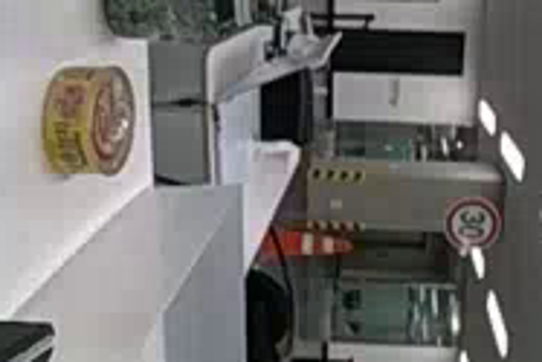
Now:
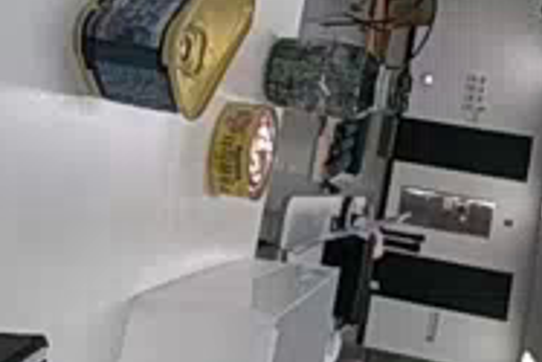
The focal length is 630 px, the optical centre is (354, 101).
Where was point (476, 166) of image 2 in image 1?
out of view
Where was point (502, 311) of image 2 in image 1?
[458, 67]
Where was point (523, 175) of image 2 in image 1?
out of view
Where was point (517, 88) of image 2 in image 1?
out of view
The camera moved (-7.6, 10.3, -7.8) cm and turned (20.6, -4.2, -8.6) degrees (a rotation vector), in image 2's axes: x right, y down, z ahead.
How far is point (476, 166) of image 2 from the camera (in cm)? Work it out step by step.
In image 1: out of view, so can't triangulate
Estimated depth ≈ 864.9 cm
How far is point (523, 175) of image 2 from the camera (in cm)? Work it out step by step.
In image 1: out of view, so can't triangulate
Estimated depth ≈ 854.1 cm
